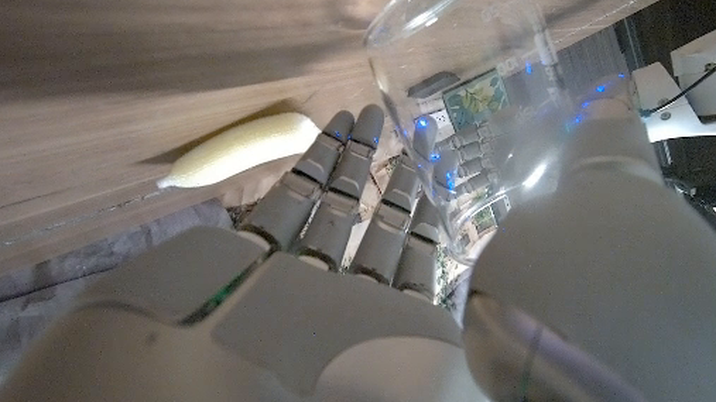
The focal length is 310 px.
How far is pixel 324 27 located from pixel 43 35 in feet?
0.28

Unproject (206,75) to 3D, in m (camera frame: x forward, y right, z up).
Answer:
(0.135, -0.060, 0.047)

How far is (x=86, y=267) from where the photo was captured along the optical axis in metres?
0.50

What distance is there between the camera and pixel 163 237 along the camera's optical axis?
1.834 feet

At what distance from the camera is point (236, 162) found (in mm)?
232

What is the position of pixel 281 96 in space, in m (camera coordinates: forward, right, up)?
(0.199, -0.045, 0.060)

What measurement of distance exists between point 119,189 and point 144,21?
8.45 inches

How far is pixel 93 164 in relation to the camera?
0.18m

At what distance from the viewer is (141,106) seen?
0.14m

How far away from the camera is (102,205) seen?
0.942 ft

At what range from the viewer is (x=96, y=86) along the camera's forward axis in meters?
0.11

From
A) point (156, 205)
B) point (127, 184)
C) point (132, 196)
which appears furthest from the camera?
point (156, 205)

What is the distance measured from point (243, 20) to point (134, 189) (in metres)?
0.23

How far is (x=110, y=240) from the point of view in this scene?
0.52 meters

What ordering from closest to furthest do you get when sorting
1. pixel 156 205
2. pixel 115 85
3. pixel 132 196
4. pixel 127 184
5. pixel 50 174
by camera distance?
pixel 115 85 < pixel 50 174 < pixel 127 184 < pixel 132 196 < pixel 156 205

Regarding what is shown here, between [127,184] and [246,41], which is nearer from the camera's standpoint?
[246,41]

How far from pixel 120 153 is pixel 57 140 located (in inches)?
1.74

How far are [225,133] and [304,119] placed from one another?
5.1cm

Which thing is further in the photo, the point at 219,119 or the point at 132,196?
the point at 132,196

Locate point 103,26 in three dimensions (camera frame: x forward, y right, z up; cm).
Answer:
(8.8, -6.5, 4.2)

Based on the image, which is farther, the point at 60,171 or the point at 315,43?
the point at 60,171

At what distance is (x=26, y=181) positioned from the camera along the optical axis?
0.559 feet

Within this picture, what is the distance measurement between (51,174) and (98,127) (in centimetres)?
5.5
